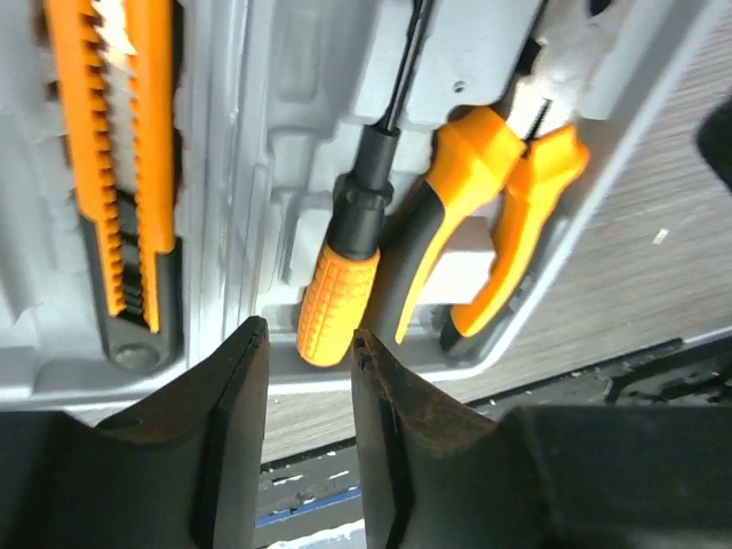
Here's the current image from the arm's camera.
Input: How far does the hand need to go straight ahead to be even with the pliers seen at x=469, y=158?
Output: 3.1 centimeters or so.
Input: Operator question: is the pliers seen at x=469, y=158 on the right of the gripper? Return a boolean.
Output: True
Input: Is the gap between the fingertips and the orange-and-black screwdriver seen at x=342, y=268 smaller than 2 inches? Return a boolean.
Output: True
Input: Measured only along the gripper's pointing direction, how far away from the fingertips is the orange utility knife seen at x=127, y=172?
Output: Still 2.1 centimeters.
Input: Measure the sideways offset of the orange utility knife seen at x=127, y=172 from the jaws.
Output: For the orange utility knife seen at x=127, y=172: 4.6 centimeters left.
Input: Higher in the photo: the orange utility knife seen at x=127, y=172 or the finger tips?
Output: The orange utility knife seen at x=127, y=172 is higher in the photo.
